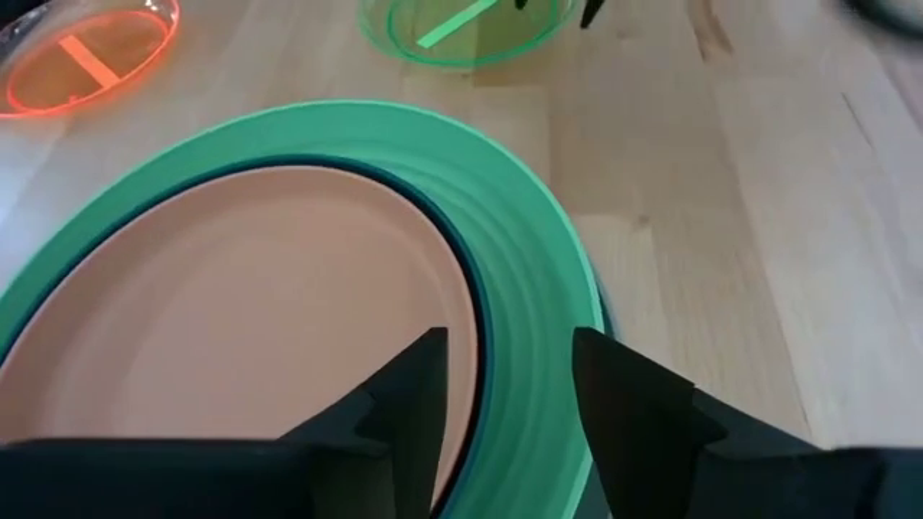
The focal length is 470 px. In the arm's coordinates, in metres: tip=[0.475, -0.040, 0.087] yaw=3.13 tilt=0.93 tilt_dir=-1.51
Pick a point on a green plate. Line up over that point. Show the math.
Green plate: pixel (527, 463)
Spot straight below the gripper: (513, 420)
Offset right in the image ≈ 0.003 m
Offset up in the image ≈ -0.015 m
Image right, in the arm's axes = (cos(yaw), sin(yaw)) = (cos(3.13), sin(3.13)) = (-1.000, 0.012)
Image up, in the arm's axes = (-sin(yaw), cos(yaw)) = (-0.012, -1.000)
Move = offset right · image right + offset up · image up = 0.003 · (-1.000, 0.012) + (-0.015) · (-0.012, -1.000) = (-0.003, 0.015) m
Goal = tip + move = (0.475, -0.040) + (-0.003, 0.015) = (0.472, -0.025) m
Distance to move = √((-0.003)² + 0.015²) = 0.015 m
Lined up to begin with (within 0.02 m)? 0.015 < 0.02, so yes
